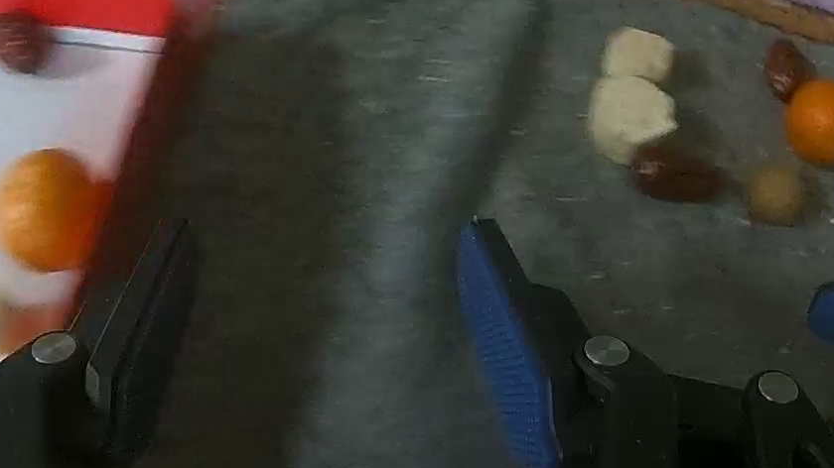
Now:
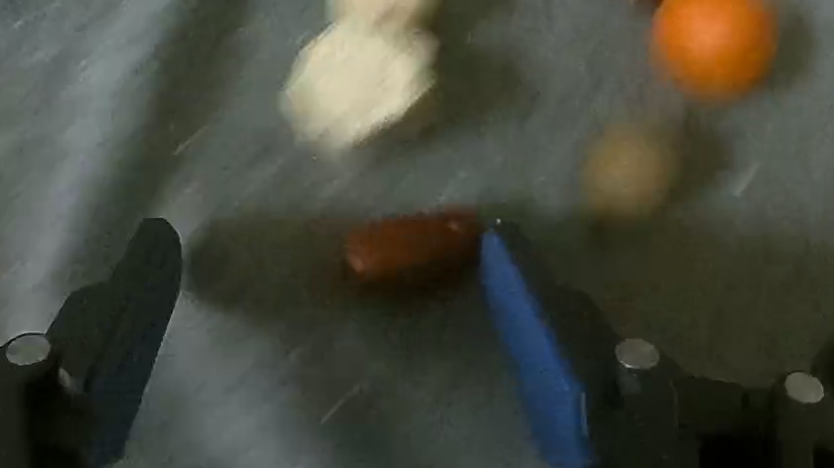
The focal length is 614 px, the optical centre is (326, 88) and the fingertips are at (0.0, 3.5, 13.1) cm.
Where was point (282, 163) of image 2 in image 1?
[582, 156]
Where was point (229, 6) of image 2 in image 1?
[536, 46]
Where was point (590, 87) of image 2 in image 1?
[749, 145]
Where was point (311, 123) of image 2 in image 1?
[600, 134]
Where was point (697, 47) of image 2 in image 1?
[810, 130]
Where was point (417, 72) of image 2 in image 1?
[665, 116]
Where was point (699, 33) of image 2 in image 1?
[811, 120]
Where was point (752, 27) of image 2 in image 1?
out of view
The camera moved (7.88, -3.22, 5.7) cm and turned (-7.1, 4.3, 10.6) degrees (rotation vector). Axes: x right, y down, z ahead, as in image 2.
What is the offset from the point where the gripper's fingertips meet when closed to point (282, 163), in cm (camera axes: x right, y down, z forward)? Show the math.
Match in image 1: (582, 156)
Lens distortion: too large to triangulate
Depth by eye: about 13.8 cm
Right of the camera = (x - centre x) * depth / focal length = (282 - 326) * 13.8 / 614 = -1.0 cm
Down from the camera = (y - centre y) * depth / focal length = (163 - 88) * 13.8 / 614 = 1.7 cm
From the fingertips = (right, down, depth) - fingertips = (-1.0, 1.7, 13.8) - (0.0, 3.5, 13.1) = (-1.0, -1.8, 0.7) cm
Would closing now pinch that exact spot? maybe
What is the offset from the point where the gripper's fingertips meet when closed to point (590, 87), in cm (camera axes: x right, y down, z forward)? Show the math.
Match in image 1: (749, 145)
Lens distortion: too large to triangulate
Depth by eye: about 14.8 cm
Right of the camera: about 6.8 cm
Down from the camera: about 0.0 cm
From the fingertips = (right, down, depth) - fingertips = (6.8, 0.0, 14.8) - (0.0, 3.5, 13.1) = (6.8, -3.5, 1.7) cm
Would closing now pinch that exact spot? no
